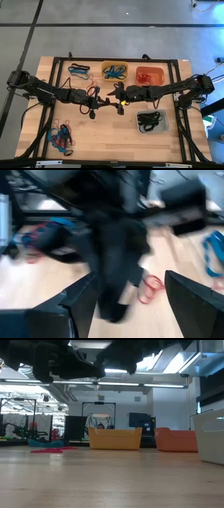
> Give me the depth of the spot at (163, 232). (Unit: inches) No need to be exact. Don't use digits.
Nineteen inches.
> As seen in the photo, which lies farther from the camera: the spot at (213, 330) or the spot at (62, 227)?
The spot at (62, 227).
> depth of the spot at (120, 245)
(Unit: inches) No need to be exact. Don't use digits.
Five inches.
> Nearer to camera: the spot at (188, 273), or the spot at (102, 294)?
The spot at (102, 294).
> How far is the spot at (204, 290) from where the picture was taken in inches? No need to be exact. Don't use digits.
Three inches.
